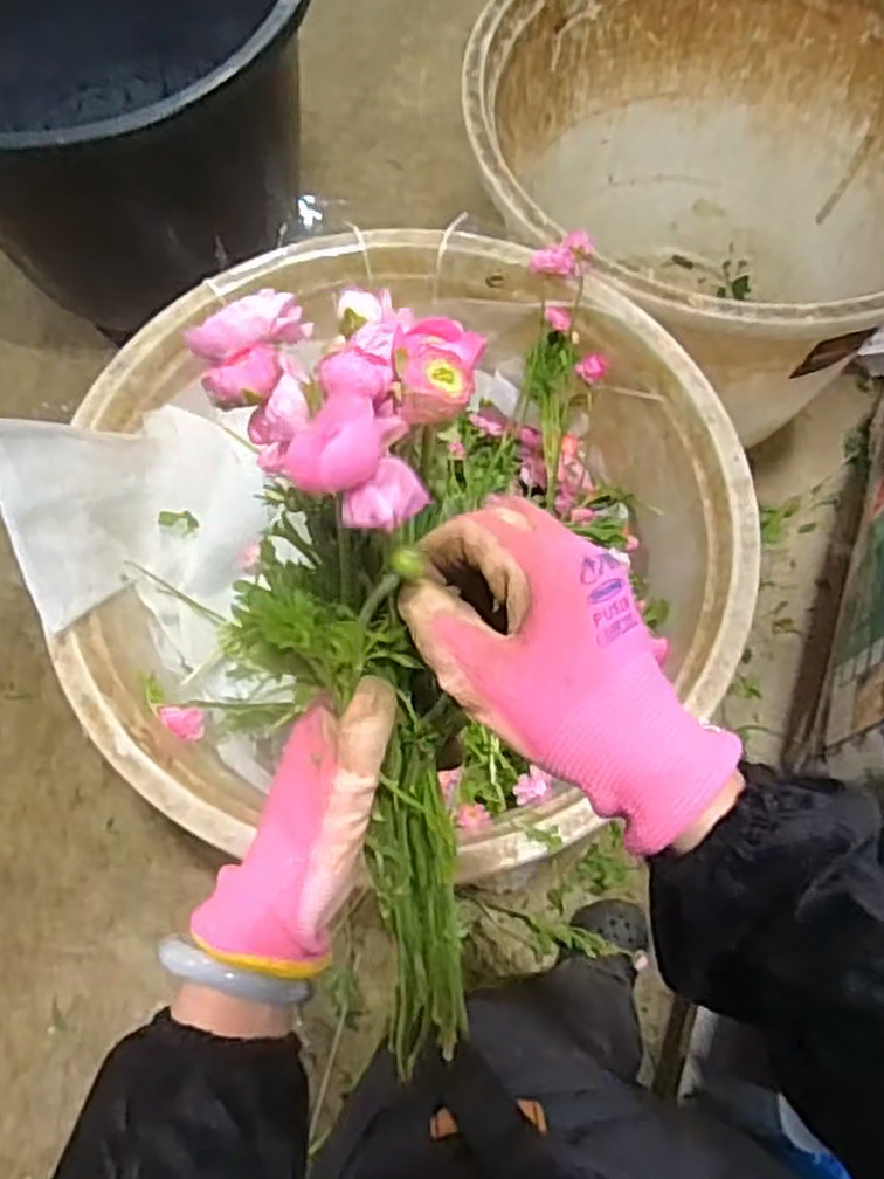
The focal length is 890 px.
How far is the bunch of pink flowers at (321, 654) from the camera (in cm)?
38.3
